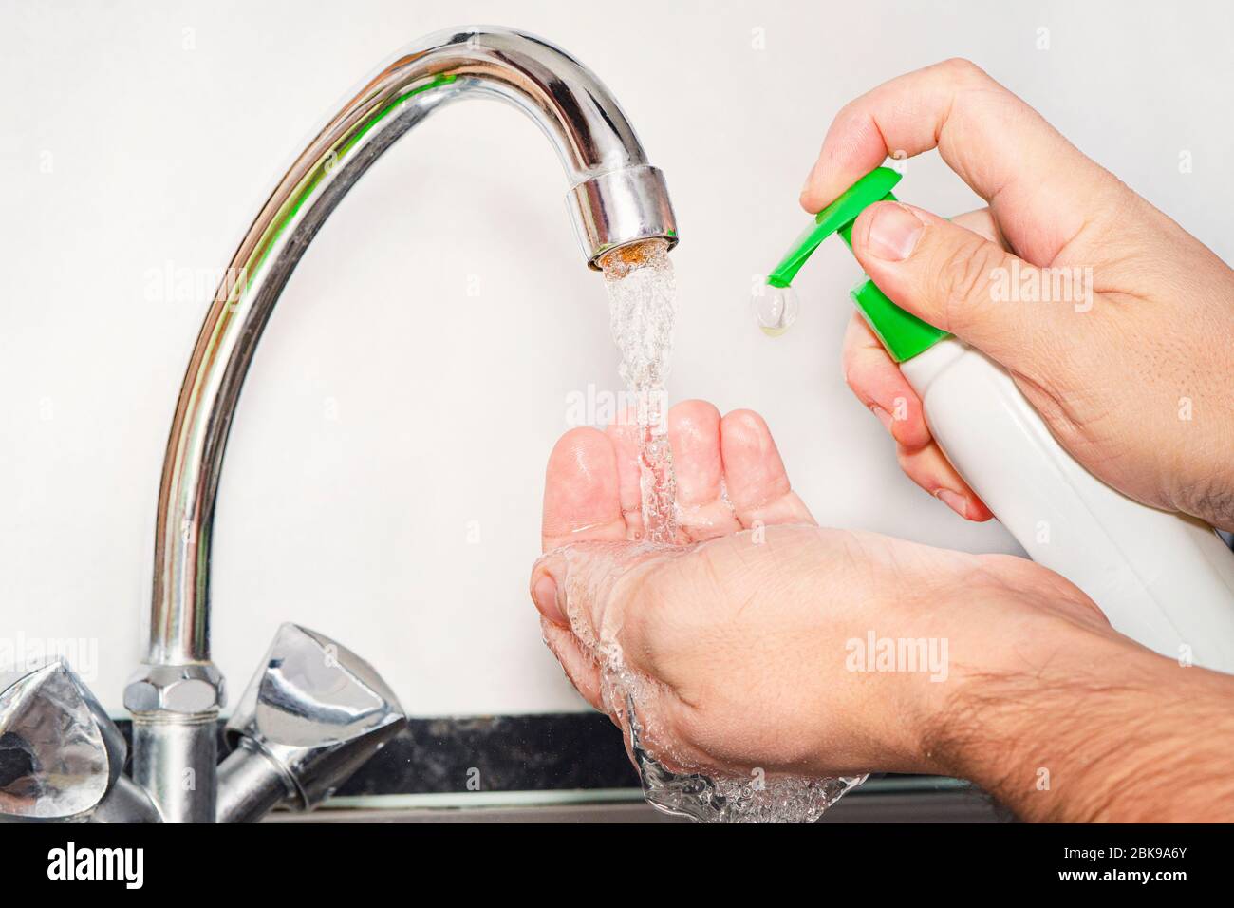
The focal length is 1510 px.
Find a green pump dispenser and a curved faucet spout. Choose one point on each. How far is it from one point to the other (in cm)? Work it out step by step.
Green pump dispenser: at (867, 293), depth ~ 40.1 cm
Curved faucet spout: at (254, 293), depth ~ 38.4 cm
Offset in the image plane ~ 15.9 cm
Depth offset = 40.1 - 38.4 = 1.7 cm
Straight-line distance = sqrt(offset in the image plane**2 + depth offset**2) = sqrt(15.9**2 + 1.7**2) = 16.0 cm
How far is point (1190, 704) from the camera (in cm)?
30.9
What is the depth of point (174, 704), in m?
0.383
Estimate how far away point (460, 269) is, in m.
0.462
